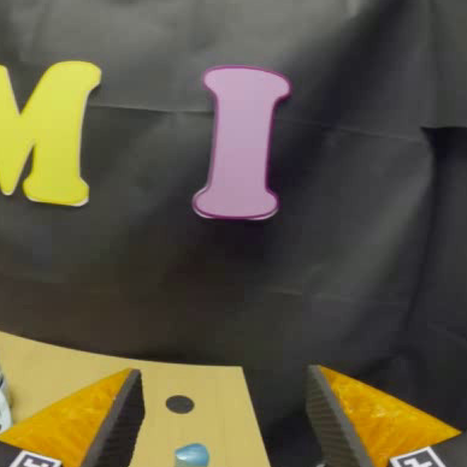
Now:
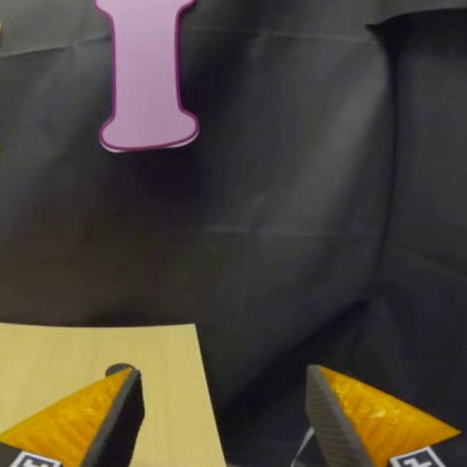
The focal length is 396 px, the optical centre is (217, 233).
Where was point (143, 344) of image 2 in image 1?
[197, 380]
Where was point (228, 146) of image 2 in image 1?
[295, 221]
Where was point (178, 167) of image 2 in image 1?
[250, 233]
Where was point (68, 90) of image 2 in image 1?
[166, 153]
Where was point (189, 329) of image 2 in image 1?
[237, 370]
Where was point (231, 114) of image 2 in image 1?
[304, 196]
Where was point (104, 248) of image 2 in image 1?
[173, 296]
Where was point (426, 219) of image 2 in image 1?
[449, 298]
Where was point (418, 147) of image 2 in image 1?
[451, 236]
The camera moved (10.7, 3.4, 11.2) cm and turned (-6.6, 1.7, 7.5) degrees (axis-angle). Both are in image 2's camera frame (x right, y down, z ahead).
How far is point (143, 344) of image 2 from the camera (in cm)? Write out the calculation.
In image 1: (197, 380)
Lens distortion: too large to triangulate
Depth by eye ≈ 72.2 cm
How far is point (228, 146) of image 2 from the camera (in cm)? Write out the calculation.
In image 1: (295, 221)
Lens distortion: too large to triangulate
Depth by eye ≈ 68.4 cm
